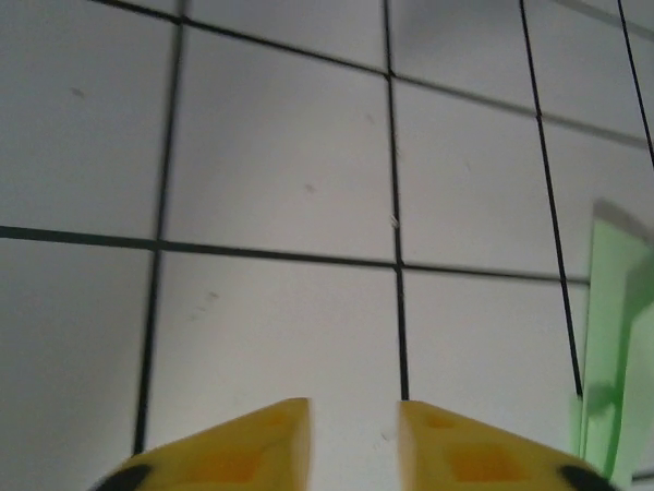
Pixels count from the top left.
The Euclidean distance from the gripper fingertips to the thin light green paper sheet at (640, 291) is 23 cm.
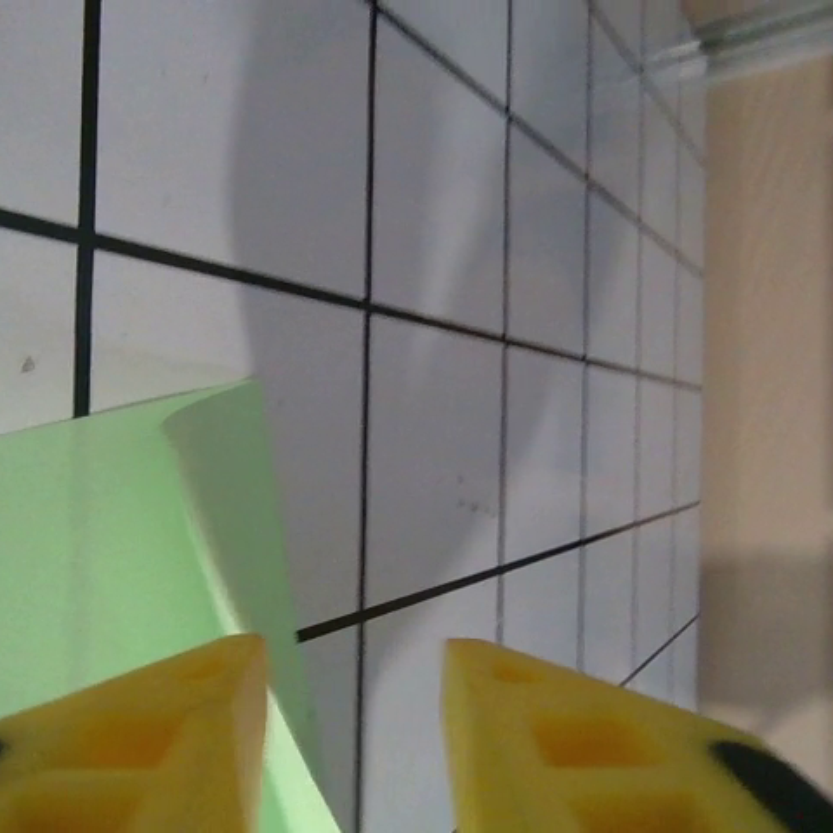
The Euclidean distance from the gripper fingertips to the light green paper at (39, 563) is 8 cm.
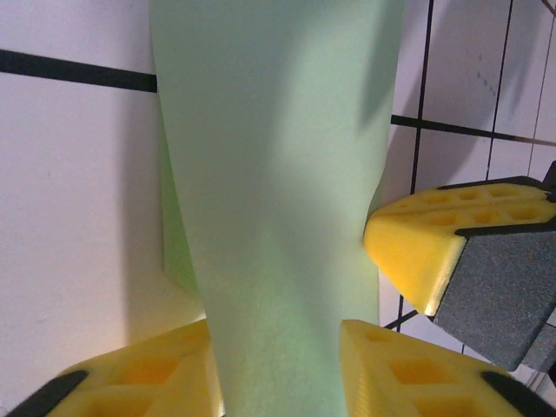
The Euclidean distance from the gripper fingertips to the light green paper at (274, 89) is 7 cm.
